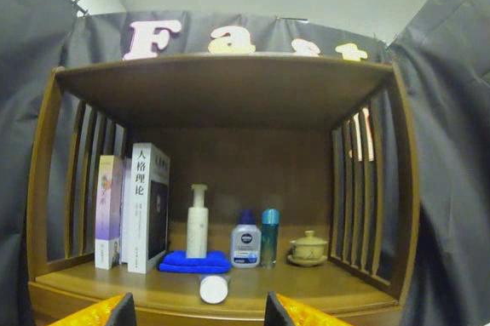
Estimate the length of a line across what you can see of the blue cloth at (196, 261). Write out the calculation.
True size ≈ 12.8 cm
Edges: (161, 261), (228, 261)
Size in pixels = 228 − 161 = 67 px
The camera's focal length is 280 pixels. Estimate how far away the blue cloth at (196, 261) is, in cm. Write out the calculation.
Distance from the camera = focal length × true size ÷ size in pixels = 280 × 12.8 ÷ 67 = 53.5 cm
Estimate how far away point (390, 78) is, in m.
0.349
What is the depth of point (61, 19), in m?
1.146
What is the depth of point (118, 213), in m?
0.510
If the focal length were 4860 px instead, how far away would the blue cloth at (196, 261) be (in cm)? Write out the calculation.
Distance from the camera = focal length × true size ÷ size in pixels = 4860 × 12.8 ÷ 67 = 928.5 cm
